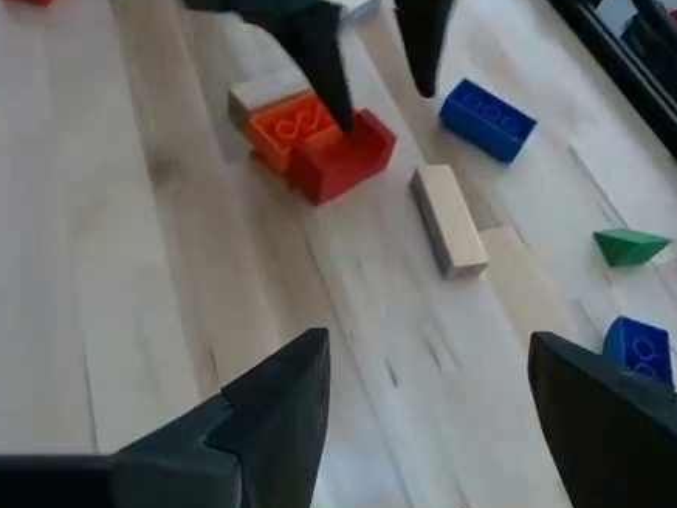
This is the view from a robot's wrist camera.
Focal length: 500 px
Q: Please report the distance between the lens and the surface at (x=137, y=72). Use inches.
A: 13.6 inches
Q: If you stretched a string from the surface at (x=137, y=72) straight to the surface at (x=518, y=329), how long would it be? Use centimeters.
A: 29.3 centimeters
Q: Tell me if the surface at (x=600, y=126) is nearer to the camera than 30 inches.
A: Yep
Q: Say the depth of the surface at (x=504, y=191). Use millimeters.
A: 344 millimeters
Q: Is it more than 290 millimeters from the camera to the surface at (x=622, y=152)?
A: Yep
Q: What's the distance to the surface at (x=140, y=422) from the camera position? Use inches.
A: 9.1 inches
